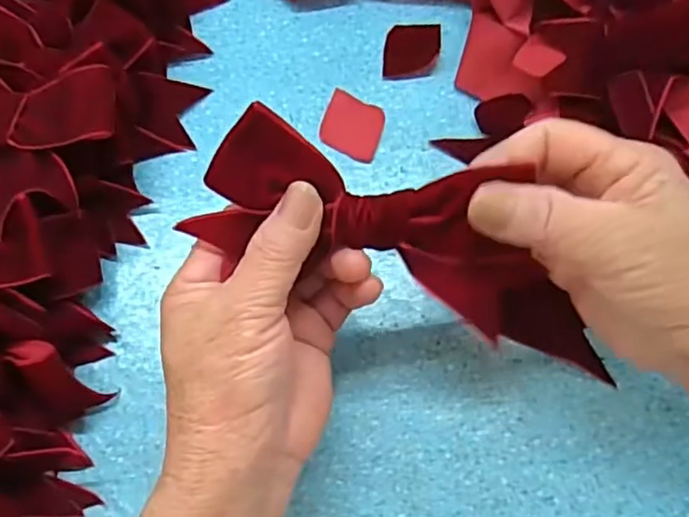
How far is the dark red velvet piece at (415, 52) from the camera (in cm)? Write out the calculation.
Edges: (383, 52), (440, 52)
Real size ≈ 3.3 cm
Apparent size = 440 - 383 = 57 px
Focal length ≈ 640 px
Distance from the camera = focal length * real size / apparent size = 640 * 3.3 / 57 = 37.1 cm
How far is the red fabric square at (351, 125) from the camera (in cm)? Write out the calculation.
Edges: (324, 113), (380, 140)
Real size ≈ 3.5 cm
Apparent size = sqrt((380 - 324)^2 + (140 - 113)^2) = 62 px
Distance from the camera = focal length * real size / apparent size = 640 * 3.5 / 62 = 36.1 cm
